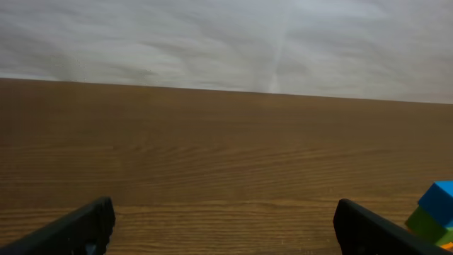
up-down alignment to the green cube @ column 427, row 221, tool frame	Down: 104 mm.
the green cube @ column 427, row 221 depth along approach from the jaw tips	92 mm.
the green cube @ column 427, row 221 left or right of hand	Right.
